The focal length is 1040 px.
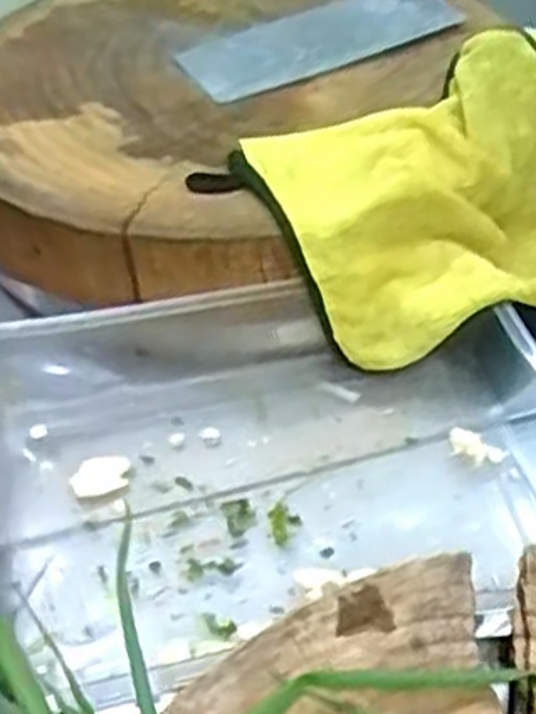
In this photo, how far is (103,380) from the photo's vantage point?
2.182 feet

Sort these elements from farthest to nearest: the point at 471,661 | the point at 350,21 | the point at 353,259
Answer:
the point at 350,21, the point at 353,259, the point at 471,661

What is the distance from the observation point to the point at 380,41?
0.807 m

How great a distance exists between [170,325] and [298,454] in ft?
0.375

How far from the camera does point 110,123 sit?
2.554 feet

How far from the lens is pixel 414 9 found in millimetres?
805

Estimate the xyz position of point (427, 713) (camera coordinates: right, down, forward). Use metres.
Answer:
(0.063, 0.142, 0.409)

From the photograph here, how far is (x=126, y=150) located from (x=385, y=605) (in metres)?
0.430

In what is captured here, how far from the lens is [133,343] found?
66.4 centimetres

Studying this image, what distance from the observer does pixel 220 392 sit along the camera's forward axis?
2.201ft

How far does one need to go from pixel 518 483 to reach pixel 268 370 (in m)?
0.177

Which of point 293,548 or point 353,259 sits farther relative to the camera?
point 353,259

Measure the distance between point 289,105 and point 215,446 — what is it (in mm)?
269

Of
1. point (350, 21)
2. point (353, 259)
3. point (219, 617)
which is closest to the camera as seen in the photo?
point (219, 617)

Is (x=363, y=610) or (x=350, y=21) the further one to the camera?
(x=350, y=21)

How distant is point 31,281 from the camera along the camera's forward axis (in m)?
0.763

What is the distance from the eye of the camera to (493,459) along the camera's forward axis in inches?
24.21

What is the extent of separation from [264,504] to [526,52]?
34.7cm

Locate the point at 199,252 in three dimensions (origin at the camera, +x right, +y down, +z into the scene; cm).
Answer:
(-4.2, -6.4, 64.6)

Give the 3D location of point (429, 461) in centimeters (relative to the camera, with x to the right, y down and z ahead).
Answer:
(9.8, 6.4, 62.7)

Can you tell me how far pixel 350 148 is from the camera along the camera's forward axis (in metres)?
0.681

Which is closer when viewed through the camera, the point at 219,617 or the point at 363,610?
the point at 363,610

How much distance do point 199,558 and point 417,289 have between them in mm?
217
